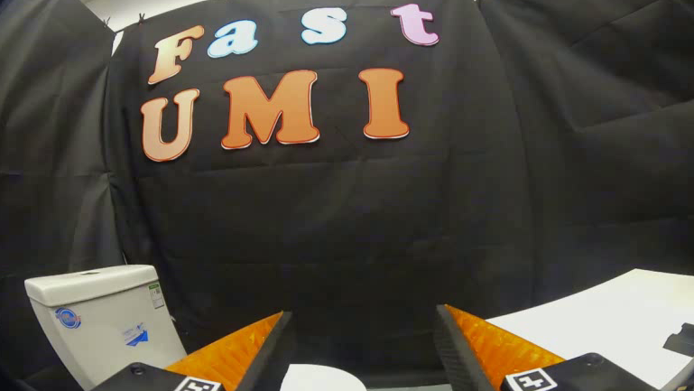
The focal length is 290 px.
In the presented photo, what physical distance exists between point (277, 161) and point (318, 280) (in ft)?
1.85

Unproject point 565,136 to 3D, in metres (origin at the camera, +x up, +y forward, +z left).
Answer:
(0.261, 0.878, -0.852)

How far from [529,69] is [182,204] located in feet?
5.46

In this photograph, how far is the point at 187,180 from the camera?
1.12 meters

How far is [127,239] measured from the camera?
3.548 ft

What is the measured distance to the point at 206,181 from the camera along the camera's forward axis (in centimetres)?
112.2

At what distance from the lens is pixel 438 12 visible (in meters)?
1.11

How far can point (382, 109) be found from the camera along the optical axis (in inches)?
43.09

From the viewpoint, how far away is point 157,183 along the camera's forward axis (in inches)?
44.46

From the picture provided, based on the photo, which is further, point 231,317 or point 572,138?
point 231,317

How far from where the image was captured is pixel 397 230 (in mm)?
1092

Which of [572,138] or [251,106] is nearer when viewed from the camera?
[572,138]

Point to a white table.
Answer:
[618, 319]

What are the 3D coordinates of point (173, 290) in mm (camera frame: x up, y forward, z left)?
(-544, 1188, 873)

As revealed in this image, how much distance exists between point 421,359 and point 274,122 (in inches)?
52.76

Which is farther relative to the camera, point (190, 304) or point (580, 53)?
point (190, 304)

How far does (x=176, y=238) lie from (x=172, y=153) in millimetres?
437

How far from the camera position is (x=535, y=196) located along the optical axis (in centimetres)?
101.5
